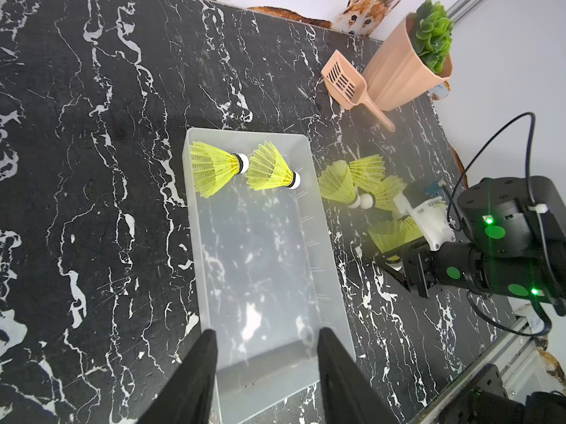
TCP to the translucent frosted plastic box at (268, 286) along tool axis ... 0.180 meters
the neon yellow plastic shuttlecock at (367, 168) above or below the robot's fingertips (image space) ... above
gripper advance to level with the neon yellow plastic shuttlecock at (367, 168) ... 0.326 meters
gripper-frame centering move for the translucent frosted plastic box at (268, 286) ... left: 0.001 meters, down: 0.148 meters
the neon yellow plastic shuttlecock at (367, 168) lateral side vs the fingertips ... right
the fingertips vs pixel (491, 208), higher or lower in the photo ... lower
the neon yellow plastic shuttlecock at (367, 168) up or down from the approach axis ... down
